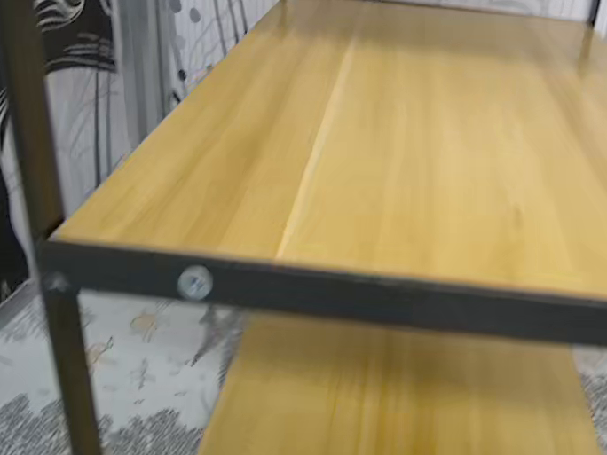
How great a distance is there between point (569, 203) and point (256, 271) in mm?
91

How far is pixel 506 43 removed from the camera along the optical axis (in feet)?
1.014

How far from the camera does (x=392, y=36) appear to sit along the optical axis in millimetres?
306

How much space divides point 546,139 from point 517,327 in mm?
91

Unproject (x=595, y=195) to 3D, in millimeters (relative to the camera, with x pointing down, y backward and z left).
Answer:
(-9, -170, -87)

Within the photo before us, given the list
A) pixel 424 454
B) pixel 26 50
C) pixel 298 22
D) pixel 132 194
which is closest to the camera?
pixel 26 50

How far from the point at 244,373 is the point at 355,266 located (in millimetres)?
211

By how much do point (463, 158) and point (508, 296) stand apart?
0.065 metres

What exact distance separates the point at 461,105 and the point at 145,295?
0.140 meters

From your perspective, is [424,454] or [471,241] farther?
[424,454]

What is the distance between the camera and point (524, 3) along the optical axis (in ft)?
1.524

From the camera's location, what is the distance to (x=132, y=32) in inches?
21.44

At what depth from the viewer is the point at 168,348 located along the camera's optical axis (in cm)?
36.3

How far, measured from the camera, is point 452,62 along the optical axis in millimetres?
275

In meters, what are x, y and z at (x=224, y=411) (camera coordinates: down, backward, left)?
(0.084, -0.315, 0.037)

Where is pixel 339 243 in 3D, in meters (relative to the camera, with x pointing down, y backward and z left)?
(0.003, -0.147, -0.010)

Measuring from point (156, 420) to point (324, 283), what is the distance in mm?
214

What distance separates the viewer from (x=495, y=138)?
7.96 inches

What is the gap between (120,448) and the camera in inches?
12.24

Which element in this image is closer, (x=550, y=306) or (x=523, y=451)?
(x=550, y=306)

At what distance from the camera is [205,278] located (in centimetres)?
14.3

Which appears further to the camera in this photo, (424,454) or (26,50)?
(424,454)

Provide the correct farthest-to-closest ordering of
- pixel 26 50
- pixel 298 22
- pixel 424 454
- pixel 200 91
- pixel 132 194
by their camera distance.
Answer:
pixel 298 22
pixel 424 454
pixel 200 91
pixel 132 194
pixel 26 50
